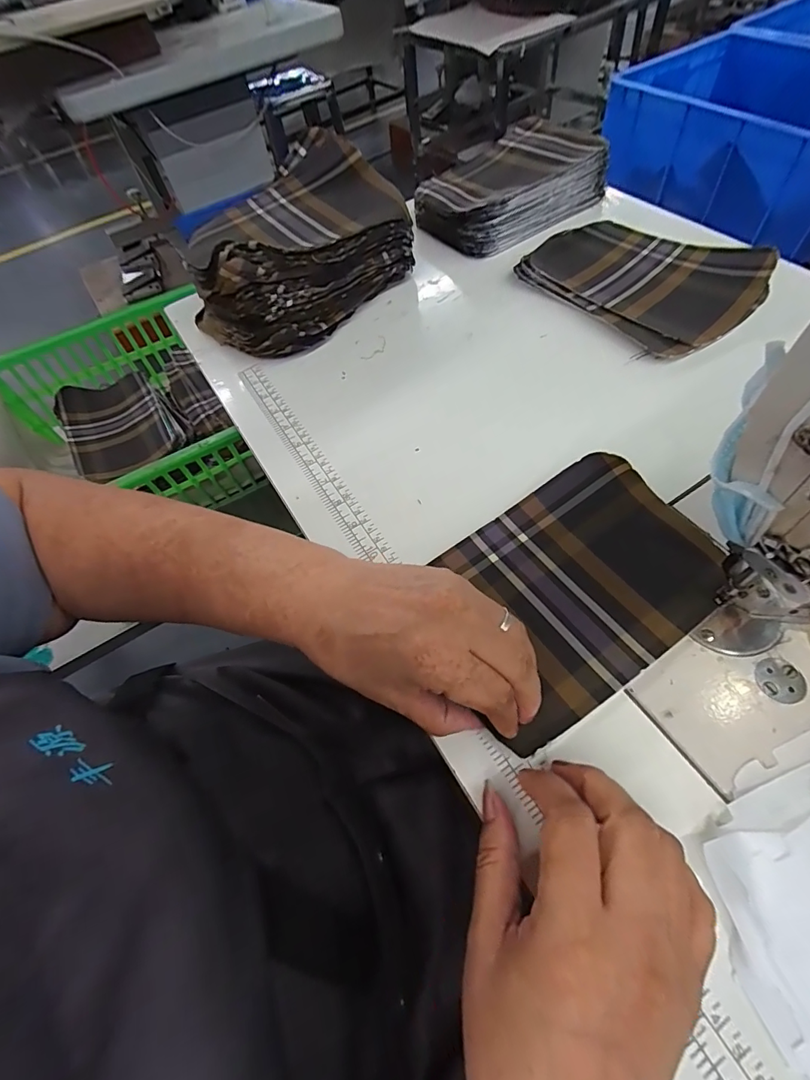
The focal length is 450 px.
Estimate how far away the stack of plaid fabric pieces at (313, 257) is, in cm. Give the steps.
Endpoints: (202, 331), (381, 174)
Physical size ≈ 24.0 cm
Size in the image = √((381 - 202)² + (331 - 174)²) = 238 px
Distance = focal length × physical size / size in the image = 450 × 24.0 / 238 = 45.4 cm
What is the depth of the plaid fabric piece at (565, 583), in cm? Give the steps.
Endpoints: (505, 743), (725, 584)
Physical size ≈ 17.4 cm
Size in the image = √((725 - 505)² + (743 - 584)²) = 271 px
Distance = focal length × physical size / size in the image = 450 × 17.4 / 271 = 28.9 cm
